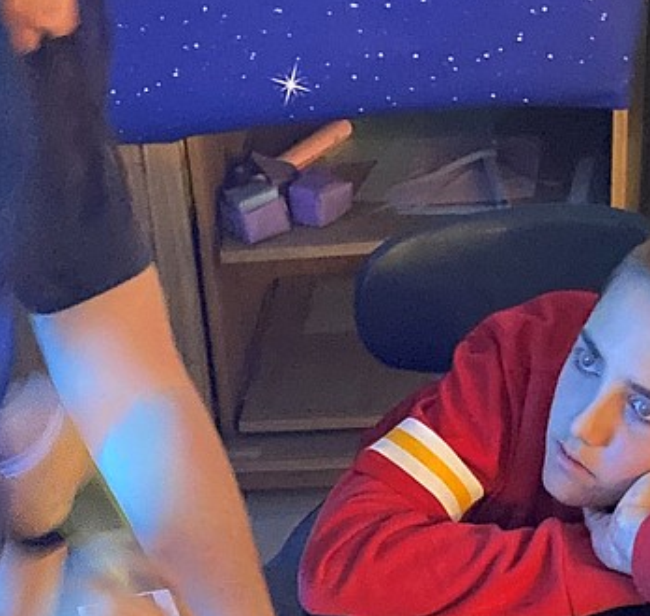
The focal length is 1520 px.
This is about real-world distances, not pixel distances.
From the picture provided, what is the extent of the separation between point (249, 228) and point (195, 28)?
520 mm

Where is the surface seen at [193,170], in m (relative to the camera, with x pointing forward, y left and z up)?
(2.35, 0.20, 0.21)

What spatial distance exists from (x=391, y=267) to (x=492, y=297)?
12 cm

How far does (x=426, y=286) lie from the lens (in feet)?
5.56

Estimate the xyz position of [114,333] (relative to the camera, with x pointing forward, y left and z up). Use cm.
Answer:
(102, 14, -2)

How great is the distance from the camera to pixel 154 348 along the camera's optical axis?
1078mm

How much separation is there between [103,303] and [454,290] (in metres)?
0.75

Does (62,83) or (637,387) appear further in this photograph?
(637,387)

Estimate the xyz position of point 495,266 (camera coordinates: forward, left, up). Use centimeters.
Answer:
(169, -19, 5)

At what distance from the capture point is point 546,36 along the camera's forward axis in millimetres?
2109

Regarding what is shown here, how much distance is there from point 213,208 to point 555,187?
1.86 feet

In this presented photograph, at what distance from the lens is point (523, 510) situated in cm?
149

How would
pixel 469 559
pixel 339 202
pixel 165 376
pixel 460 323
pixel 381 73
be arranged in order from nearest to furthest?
pixel 165 376 < pixel 469 559 < pixel 460 323 < pixel 381 73 < pixel 339 202

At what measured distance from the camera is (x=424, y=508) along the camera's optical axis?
4.68 ft

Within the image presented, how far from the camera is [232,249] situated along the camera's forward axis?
245cm

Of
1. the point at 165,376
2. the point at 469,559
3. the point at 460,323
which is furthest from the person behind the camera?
the point at 460,323

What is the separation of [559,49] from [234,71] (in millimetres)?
452

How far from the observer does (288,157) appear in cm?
254

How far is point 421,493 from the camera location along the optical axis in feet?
4.70

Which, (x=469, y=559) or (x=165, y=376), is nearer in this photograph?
(x=165, y=376)

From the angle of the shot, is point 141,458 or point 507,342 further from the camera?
point 507,342

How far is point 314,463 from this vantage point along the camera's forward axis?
91.4 inches

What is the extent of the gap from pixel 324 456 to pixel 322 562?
42.6 inches
